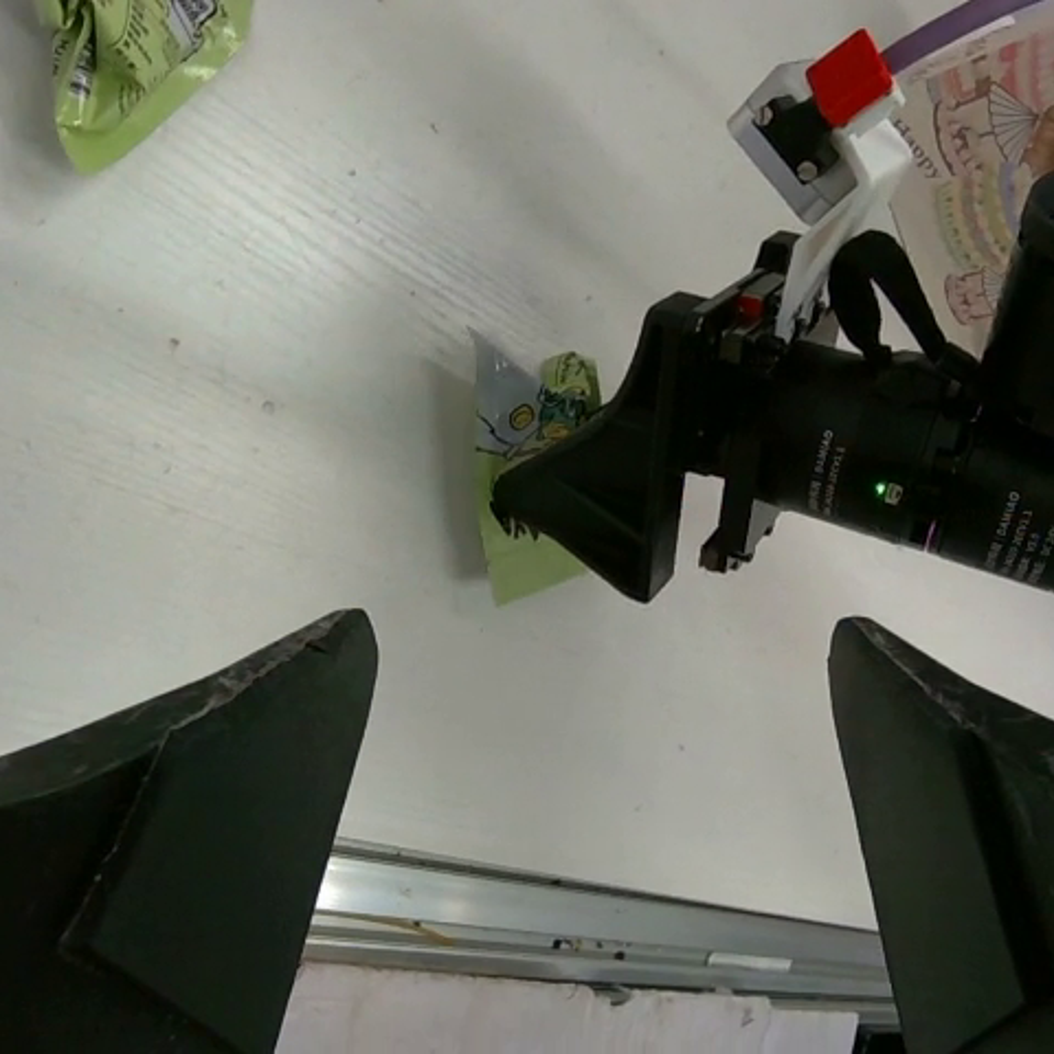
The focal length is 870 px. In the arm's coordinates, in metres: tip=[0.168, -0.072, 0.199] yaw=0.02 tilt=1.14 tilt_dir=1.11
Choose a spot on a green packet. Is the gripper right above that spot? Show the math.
Green packet: at (130, 55)
Spot straight below the gripper: (220, 607)
Offset right in the picture ~ -0.040 m
Offset up in the picture ~ 0.153 m
Picture right, in the arm's axes = (cos(yaw), sin(yaw)) = (cos(0.02), sin(0.02)) = (1.000, 0.020)
Picture up, in the arm's axes = (-sin(yaw), cos(yaw)) = (-0.020, 1.000)
Move = offset right * picture right + offset up * picture up = -0.040 * (1.000, 0.020) + 0.153 * (-0.020, 1.000) = (-0.043, 0.152) m
Goal = tip + move = (0.168, -0.072) + (-0.043, 0.152) = (0.125, 0.080) m
Distance to move = sqrt((-0.043)**2 + 0.152**2) = 0.158 m
Lined up (within 0.02 m)? 0.158 >= 0.02, so no
